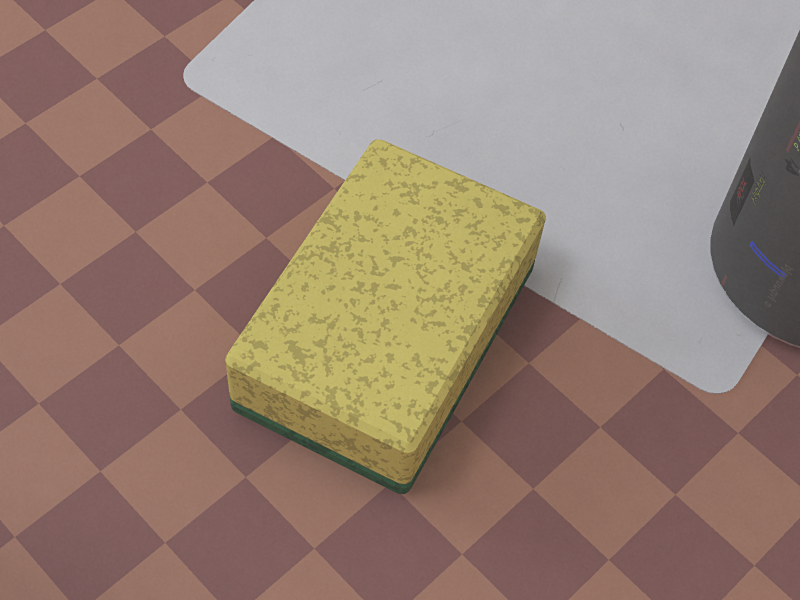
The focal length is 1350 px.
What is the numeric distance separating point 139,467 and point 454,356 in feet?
0.307

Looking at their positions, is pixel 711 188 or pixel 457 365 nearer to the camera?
pixel 457 365

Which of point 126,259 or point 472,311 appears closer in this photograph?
point 472,311

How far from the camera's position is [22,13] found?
46.2 centimetres

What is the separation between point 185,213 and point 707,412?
0.559 ft

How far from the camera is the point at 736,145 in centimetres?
44.8

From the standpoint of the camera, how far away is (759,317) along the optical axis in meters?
0.402

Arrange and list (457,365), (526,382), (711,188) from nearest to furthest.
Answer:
(457,365)
(526,382)
(711,188)

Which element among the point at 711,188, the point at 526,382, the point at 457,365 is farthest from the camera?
the point at 711,188

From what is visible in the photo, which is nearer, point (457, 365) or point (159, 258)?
point (457, 365)

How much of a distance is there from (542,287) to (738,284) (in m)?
0.058

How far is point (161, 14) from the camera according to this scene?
46.5 centimetres

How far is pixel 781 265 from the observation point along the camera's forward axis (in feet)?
1.248

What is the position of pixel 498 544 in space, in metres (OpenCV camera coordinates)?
(0.027, 0.067, 0.370)

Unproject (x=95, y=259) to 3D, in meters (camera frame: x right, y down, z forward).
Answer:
(-0.093, -0.012, 0.412)

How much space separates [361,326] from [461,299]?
0.029 meters

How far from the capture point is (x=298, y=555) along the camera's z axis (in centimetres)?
36.6

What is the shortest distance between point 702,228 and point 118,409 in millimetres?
190

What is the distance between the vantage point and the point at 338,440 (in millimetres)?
366

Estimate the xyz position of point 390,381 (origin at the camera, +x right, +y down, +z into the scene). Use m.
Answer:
(-0.003, 0.022, 0.360)

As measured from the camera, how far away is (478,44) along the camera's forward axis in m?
0.465

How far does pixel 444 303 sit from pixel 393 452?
0.046 m

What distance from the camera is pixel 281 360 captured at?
14.25 inches
